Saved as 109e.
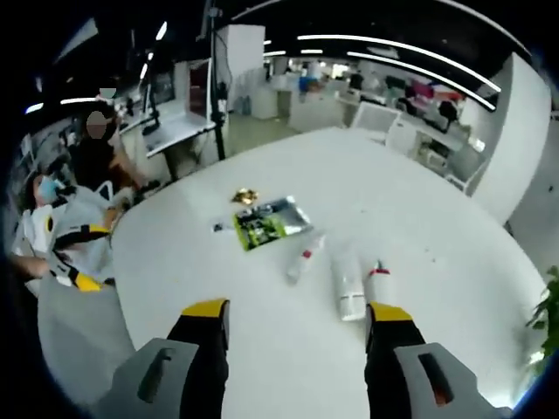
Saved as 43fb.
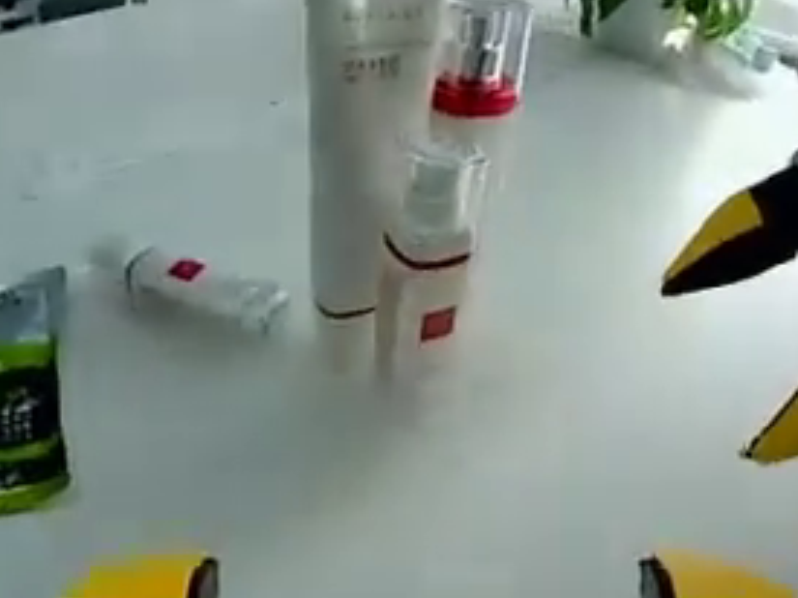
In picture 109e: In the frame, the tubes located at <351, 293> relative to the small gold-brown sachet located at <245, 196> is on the right.
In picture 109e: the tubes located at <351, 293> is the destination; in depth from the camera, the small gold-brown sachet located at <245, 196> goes closer
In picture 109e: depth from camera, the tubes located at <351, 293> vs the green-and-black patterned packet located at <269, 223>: closer
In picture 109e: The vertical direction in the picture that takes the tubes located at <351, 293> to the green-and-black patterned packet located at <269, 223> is up.
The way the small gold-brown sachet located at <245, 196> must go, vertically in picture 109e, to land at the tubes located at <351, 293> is down.
